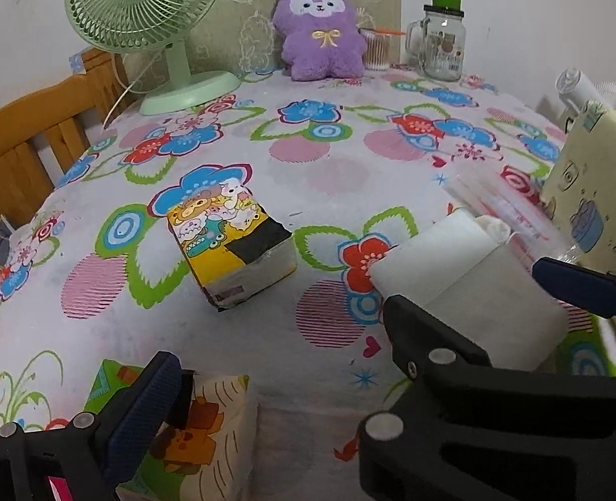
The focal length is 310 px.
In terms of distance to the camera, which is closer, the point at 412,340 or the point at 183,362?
the point at 412,340

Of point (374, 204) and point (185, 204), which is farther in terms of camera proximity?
point (374, 204)

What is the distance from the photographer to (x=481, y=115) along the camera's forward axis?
1.106 ft

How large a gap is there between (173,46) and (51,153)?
43.6 cm

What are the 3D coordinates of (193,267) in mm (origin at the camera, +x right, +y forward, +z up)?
(-56, 145, -8)

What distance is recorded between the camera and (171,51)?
1.259 ft

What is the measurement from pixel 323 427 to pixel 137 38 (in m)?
0.455

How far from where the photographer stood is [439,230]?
14.7cm

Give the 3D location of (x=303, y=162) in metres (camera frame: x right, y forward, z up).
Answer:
(-0.004, 0.251, 0.073)

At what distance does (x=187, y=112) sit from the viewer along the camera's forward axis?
38.4 cm

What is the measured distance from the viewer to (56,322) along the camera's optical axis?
149 millimetres

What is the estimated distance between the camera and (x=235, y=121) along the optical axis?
1.101 feet

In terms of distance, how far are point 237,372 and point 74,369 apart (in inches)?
3.85

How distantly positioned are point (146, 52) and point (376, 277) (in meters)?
0.623

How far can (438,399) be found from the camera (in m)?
0.060

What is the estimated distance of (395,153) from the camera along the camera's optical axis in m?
0.257

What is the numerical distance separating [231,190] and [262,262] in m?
0.062

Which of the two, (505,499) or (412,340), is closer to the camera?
(505,499)

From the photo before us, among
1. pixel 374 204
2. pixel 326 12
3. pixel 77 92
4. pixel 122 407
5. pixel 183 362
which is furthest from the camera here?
pixel 77 92

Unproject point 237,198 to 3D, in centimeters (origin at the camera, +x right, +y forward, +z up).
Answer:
(-4.2, 18.0, 3.1)

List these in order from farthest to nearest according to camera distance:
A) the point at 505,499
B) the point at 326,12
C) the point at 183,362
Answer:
the point at 326,12, the point at 183,362, the point at 505,499

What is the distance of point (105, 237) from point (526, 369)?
274 millimetres

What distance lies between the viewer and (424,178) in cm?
22.7
